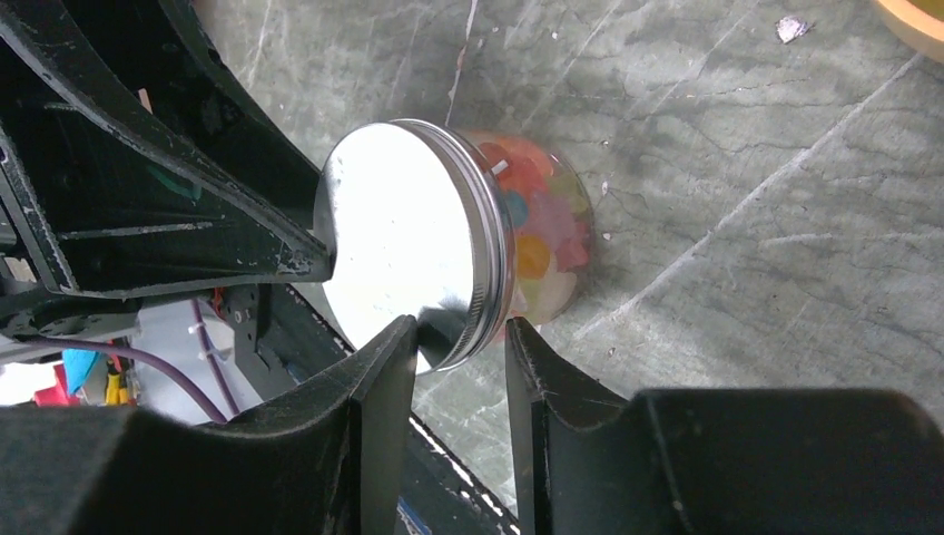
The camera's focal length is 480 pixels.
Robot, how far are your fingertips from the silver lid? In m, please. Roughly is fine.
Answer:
about 0.03 m
